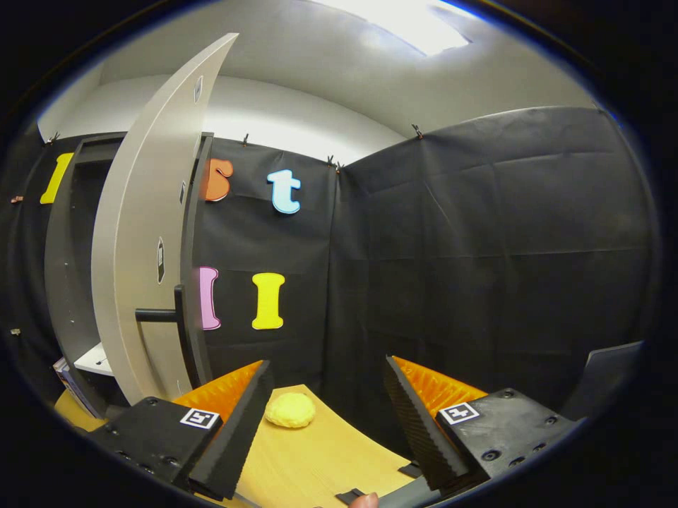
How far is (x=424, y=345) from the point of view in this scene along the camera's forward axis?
719mm

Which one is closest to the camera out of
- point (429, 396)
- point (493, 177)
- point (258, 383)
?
point (429, 396)

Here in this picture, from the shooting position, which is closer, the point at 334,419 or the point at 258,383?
the point at 258,383

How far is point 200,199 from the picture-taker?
0.419 meters

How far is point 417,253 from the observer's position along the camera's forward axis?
0.803 m

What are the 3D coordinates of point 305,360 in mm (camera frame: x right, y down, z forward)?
(-177, 664, 1114)

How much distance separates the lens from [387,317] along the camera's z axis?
0.887 m

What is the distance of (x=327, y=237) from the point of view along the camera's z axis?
126.3cm

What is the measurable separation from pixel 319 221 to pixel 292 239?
0.204 meters

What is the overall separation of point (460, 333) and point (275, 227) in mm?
956

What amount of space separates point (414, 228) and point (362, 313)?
493 millimetres

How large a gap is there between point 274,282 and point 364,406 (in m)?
0.864

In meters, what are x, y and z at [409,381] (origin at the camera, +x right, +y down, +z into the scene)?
(0.042, 0.082, 0.106)

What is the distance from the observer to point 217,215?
0.907m

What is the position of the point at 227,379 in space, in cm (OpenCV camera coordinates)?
(-6.4, 8.4, 10.1)

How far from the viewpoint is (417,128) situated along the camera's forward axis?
793 mm

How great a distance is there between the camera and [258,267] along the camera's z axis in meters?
1.018

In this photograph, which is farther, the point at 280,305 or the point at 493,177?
the point at 280,305

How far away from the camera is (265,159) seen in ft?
3.511

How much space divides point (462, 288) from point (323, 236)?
0.811 metres

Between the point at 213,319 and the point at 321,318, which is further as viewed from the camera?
the point at 321,318

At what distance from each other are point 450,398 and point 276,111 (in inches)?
66.00

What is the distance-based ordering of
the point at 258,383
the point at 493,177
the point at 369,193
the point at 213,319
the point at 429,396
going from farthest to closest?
the point at 369,193 > the point at 213,319 > the point at 493,177 > the point at 258,383 > the point at 429,396
